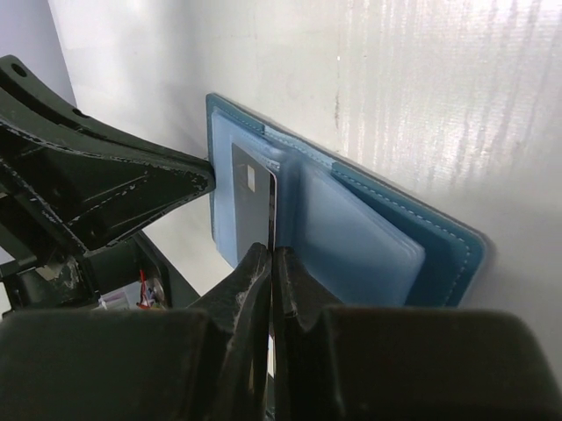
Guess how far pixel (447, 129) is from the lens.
Looking through the camera, pixel (447, 129) is about 9.4 cm away.
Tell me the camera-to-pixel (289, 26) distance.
The camera is separated from pixel (289, 26) by 13.0 cm.
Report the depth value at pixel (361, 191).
In camera coordinates, pixel (361, 191) has a depth of 12.0 cm.
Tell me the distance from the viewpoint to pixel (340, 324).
The camera sees pixel (340, 324) at a depth of 3.2 cm.
